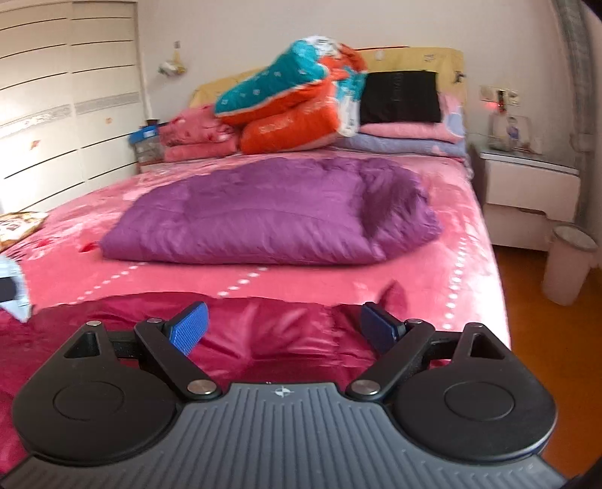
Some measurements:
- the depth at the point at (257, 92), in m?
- 1.02 metres.
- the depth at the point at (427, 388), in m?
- 0.05 metres.
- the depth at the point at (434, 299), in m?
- 0.26 metres.
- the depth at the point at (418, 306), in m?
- 0.26 metres.
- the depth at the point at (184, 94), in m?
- 1.98 metres.
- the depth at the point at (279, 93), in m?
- 0.97 metres.
